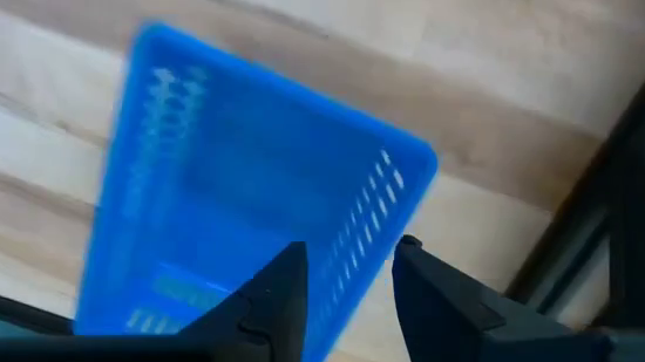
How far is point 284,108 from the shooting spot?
19.0 centimetres

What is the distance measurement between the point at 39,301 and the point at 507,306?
0.301 metres

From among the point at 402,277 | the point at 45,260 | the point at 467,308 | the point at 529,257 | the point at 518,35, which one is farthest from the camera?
the point at 45,260

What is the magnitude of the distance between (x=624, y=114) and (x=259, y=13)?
0.178m

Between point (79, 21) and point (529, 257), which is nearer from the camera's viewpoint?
point (79, 21)

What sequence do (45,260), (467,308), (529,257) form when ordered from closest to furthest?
(467,308) < (529,257) < (45,260)

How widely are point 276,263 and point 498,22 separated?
0.500 feet

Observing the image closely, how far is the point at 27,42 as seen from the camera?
0.628ft

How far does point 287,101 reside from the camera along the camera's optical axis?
7.37 inches

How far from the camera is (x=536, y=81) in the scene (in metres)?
0.179

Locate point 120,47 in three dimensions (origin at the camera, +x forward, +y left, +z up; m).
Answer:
(0.189, 0.101, 0.067)

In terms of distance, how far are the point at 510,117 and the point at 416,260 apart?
0.128m

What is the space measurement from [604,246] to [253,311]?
205 mm

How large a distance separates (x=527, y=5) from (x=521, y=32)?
11 millimetres

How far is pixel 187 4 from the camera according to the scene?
7.06 inches

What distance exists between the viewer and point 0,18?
0.188 metres

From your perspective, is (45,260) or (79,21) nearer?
(79,21)

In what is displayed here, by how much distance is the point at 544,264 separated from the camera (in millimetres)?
205

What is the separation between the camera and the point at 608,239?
0.192 meters

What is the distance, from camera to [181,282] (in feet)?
0.770

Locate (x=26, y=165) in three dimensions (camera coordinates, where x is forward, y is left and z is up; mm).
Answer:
(217, 173, 9)

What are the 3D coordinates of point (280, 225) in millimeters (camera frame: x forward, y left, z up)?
(215, 24, -25)

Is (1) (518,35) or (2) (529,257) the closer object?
(1) (518,35)
